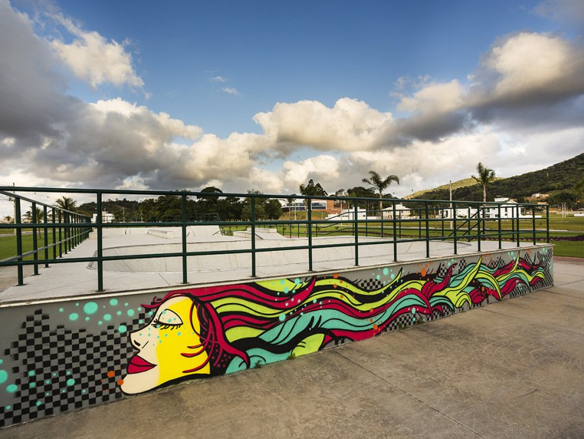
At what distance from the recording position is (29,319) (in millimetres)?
2933

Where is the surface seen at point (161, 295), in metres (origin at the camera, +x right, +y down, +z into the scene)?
(-1.42, 0.82, 3.46)

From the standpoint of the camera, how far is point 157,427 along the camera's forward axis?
2813 mm

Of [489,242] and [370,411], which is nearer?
[370,411]

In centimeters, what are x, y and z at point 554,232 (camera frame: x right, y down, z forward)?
(2159, 110, 2684)

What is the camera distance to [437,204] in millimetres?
7255

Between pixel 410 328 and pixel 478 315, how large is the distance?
171 centimetres

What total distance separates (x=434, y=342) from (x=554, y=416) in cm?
188

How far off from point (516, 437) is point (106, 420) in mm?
3565

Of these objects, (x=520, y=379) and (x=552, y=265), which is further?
(x=552, y=265)

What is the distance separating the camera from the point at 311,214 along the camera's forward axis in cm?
465

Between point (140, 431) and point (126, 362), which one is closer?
point (140, 431)

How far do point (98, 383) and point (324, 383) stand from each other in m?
2.34

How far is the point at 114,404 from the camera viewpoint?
3.16 m

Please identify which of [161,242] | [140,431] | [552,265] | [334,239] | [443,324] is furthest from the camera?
[334,239]

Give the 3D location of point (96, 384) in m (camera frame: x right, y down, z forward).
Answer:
(-1.95, 1.64, 3.15)

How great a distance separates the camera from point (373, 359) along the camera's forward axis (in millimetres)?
4212

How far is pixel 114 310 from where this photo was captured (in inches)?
128

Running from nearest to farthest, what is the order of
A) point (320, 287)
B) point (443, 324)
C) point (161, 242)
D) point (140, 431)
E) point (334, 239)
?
point (140, 431) → point (320, 287) → point (443, 324) → point (161, 242) → point (334, 239)

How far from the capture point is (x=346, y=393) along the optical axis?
133 inches

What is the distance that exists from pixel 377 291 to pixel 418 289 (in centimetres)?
108

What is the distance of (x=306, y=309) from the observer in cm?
441

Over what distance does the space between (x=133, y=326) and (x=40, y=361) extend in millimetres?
818
